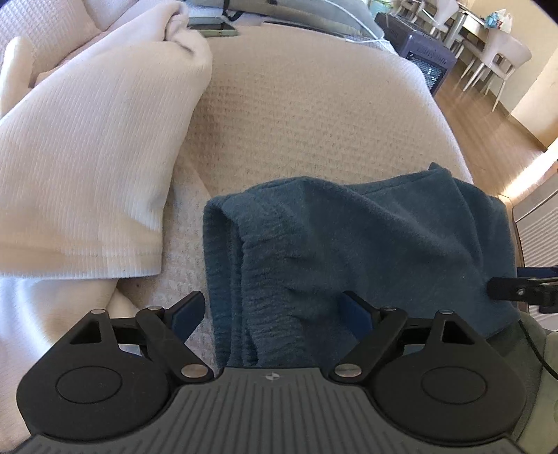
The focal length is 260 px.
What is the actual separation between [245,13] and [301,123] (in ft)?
1.281

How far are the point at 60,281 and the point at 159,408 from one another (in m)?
0.130

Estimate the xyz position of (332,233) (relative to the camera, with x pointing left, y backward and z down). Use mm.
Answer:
(-34, -143, -1)

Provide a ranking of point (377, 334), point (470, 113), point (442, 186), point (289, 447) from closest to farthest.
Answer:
point (289, 447)
point (377, 334)
point (442, 186)
point (470, 113)

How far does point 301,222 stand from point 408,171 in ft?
0.516

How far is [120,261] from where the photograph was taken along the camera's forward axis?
0.139 metres

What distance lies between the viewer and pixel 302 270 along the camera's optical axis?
0.443 feet

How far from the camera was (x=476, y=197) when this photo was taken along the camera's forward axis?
17.3 centimetres

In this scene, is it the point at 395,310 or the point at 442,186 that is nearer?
the point at 395,310

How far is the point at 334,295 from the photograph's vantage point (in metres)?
0.141

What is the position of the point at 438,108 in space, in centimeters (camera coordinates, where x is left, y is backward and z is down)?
(-25.4, -30.6, -19.3)

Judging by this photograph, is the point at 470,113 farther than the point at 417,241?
Yes

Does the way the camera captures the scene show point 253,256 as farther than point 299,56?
No

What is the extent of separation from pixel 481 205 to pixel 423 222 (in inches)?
3.01

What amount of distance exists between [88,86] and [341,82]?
0.261 meters

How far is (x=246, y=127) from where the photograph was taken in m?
0.215

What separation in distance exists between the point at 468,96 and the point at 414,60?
1.766m

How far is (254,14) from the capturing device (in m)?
0.382

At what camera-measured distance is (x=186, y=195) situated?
18.0 centimetres

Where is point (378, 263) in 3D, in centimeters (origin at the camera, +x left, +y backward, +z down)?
(-6.6, -15.2, 1.8)

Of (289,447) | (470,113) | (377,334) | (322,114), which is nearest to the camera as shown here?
(289,447)

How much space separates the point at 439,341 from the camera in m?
0.066

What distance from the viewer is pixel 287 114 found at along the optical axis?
22.7 cm
